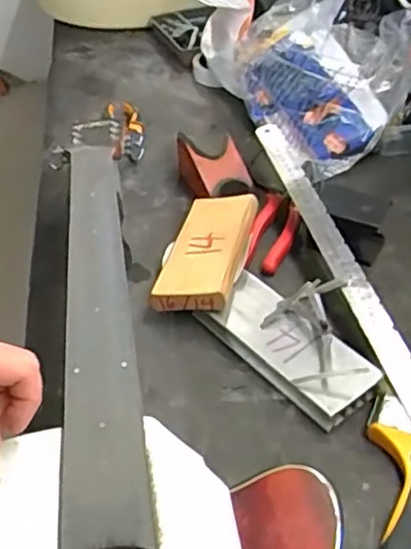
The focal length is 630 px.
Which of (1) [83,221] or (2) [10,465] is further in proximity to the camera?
(1) [83,221]

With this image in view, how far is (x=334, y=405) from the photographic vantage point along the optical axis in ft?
1.774

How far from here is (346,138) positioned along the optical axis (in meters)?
0.843

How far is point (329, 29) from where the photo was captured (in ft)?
3.101

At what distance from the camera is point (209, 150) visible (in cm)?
81.8

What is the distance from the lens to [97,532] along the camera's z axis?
372 millimetres

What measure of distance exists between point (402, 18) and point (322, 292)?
1.184 ft

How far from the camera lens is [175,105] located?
103.1 cm

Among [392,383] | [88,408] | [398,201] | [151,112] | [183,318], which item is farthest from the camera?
[151,112]

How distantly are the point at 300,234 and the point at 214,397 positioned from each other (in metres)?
0.254

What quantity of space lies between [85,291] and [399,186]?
48.8 cm

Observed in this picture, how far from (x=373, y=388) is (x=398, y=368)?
0.030m

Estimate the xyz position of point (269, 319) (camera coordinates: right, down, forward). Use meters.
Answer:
(0.064, 0.045, 0.630)

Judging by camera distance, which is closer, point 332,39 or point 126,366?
point 126,366

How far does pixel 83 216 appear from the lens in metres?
0.603

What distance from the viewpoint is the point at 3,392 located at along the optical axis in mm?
428

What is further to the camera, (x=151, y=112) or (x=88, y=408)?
(x=151, y=112)

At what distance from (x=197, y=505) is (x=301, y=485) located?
6.8cm

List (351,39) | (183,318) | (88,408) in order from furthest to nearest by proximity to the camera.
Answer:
(351,39) > (183,318) > (88,408)

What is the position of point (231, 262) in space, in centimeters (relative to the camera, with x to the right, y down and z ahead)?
(2.8, -1.2, 66.8)

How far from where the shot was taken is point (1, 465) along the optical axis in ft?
1.372

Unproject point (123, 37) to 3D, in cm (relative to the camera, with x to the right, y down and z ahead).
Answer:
(-15.2, -43.8, 122.4)

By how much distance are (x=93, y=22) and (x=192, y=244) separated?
726mm
